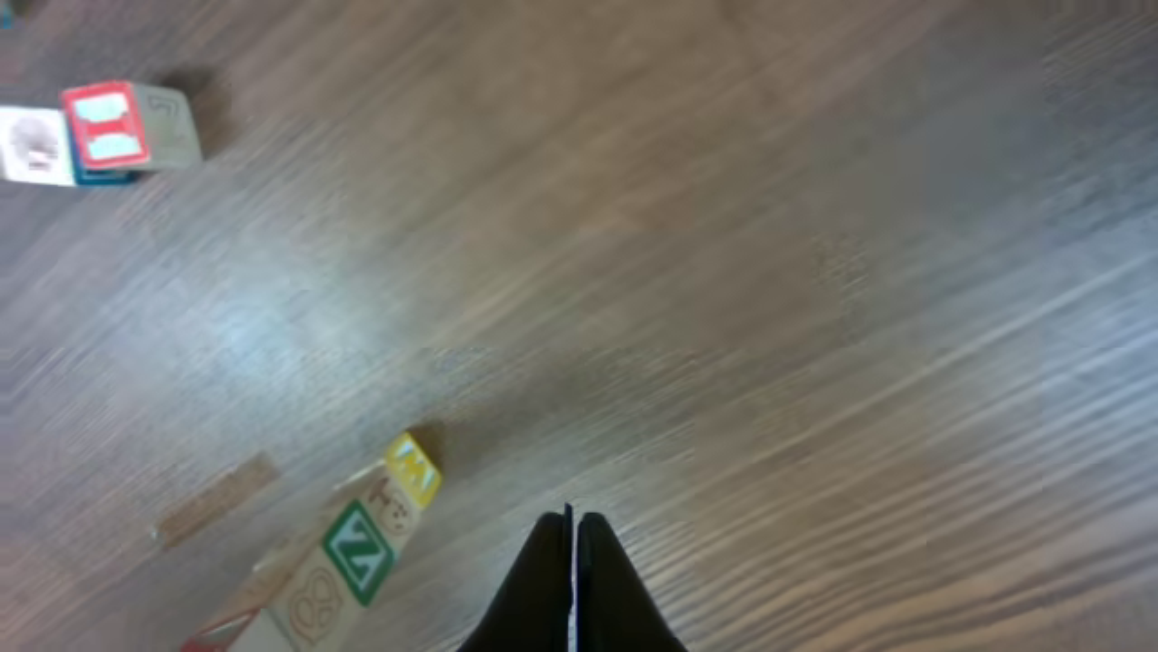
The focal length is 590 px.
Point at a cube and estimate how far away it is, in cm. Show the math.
Location: (131, 118)
Opposite edges: (132, 84), (132, 169)
Size in the image = 169 - 84 = 85 px
Real size ≈ 3.2 cm
Depth = focal length × real size / size in the image = 590 × 3.2 / 85 = 22.2 cm
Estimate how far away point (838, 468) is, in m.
0.269
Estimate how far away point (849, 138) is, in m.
0.233
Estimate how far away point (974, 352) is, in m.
0.250
